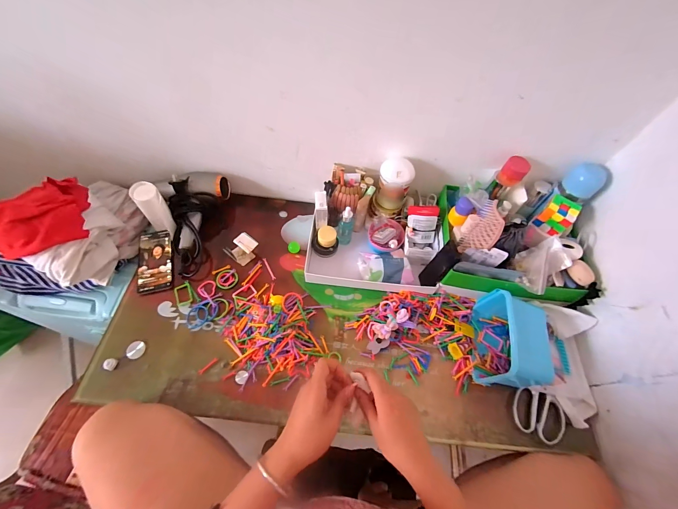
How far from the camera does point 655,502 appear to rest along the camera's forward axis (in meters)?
0.459

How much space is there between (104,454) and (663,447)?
0.828 m

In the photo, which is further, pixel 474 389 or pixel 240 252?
pixel 240 252

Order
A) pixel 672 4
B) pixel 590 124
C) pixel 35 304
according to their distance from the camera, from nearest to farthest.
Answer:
pixel 672 4 < pixel 590 124 < pixel 35 304

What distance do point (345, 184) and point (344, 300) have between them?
26.1cm

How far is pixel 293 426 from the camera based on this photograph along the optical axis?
371 millimetres

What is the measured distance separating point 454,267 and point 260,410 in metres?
0.461

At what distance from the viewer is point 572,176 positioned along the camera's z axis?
1.990ft

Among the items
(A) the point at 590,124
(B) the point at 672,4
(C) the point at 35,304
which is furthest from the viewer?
(C) the point at 35,304

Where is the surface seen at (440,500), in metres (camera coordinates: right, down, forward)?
(0.114, 0.279, 0.340)

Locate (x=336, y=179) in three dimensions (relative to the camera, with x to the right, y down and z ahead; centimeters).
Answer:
(-0.7, -16.9, 67.6)

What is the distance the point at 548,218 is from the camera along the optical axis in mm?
609

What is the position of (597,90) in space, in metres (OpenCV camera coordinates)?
(0.481, -0.305, 0.557)

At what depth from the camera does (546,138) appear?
629 millimetres

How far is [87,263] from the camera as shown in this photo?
64.2cm

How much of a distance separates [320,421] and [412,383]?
286 mm

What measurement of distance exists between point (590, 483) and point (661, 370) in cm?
21.7

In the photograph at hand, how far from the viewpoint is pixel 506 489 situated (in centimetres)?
53.2

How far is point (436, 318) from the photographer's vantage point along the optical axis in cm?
66.2

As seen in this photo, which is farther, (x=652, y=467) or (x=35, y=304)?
(x=35, y=304)

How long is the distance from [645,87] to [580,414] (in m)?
0.590

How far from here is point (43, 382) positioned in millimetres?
1280
